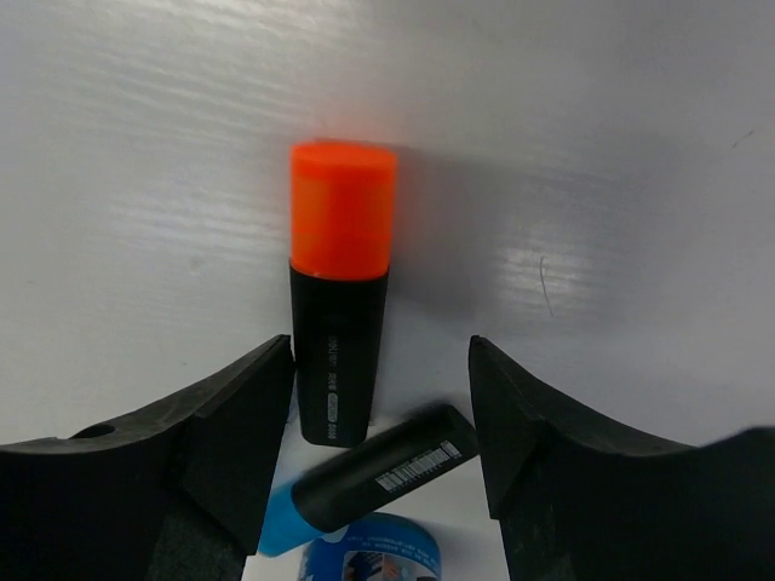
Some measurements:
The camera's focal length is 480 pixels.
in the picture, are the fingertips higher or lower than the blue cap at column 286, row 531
higher
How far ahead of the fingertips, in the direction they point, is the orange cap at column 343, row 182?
around 1.0 cm
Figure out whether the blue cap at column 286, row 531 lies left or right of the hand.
left
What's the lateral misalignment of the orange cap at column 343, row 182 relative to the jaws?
left: 0.7 cm
